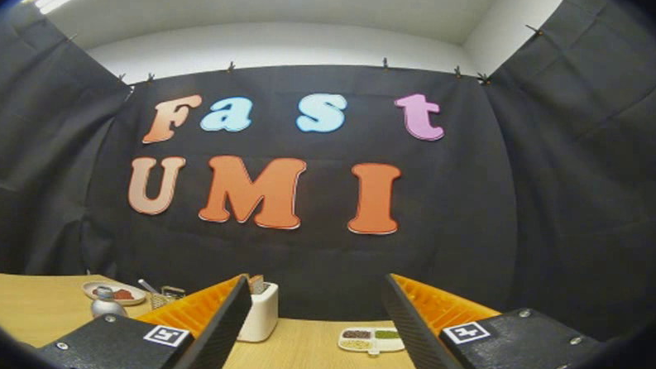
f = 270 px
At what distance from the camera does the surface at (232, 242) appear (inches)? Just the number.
36.2
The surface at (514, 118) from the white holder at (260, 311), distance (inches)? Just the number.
44.7
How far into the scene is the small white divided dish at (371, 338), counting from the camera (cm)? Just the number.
56.1
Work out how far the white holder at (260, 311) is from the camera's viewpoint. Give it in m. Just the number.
0.502
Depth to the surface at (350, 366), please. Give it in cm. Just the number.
43.4
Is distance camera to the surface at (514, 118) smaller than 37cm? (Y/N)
N
